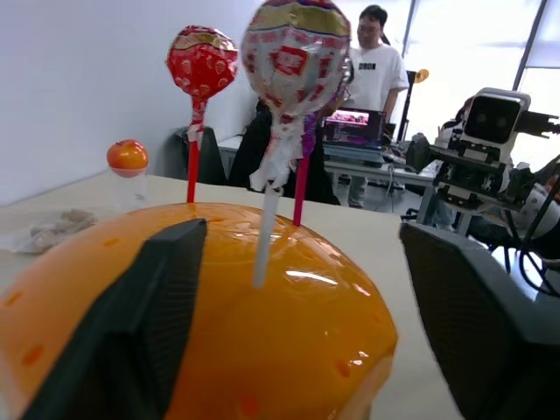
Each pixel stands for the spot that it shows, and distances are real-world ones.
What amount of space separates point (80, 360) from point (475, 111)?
0.332m

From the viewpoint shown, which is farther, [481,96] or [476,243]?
[481,96]

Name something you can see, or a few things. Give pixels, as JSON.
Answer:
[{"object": "person", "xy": [378, 61]}]

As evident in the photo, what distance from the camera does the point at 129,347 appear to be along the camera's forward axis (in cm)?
5.8

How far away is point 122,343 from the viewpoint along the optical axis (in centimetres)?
5.7

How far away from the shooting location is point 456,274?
0.073 m

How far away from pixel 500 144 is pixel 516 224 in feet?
0.433

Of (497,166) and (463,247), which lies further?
(497,166)

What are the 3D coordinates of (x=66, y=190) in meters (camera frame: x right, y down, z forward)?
(-0.469, -0.047, 0.755)

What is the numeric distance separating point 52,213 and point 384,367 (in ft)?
2.254

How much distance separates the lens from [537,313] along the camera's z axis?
6.5 cm

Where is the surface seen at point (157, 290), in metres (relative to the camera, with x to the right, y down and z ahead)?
(-0.023, 0.015, 0.065)

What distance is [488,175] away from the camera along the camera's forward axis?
0.975 ft

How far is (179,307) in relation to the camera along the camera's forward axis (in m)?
0.075

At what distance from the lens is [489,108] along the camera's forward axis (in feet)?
0.948

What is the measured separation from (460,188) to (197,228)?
287mm

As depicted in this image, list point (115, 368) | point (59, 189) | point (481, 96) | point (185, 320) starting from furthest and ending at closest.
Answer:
point (59, 189)
point (481, 96)
point (185, 320)
point (115, 368)

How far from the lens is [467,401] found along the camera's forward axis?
0.238 ft
